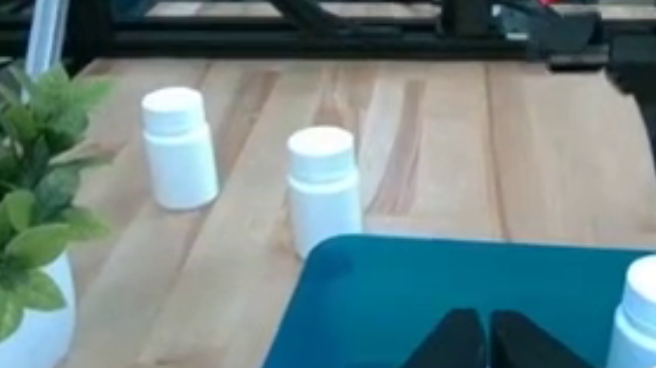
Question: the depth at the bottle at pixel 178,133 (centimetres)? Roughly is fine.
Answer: 47 centimetres

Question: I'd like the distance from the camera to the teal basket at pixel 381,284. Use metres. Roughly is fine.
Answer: 0.35 metres

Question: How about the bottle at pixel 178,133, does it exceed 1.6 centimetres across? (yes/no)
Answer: yes

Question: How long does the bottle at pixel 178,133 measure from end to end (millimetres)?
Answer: 77 millimetres

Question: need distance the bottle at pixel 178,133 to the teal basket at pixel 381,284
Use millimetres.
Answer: 196 millimetres

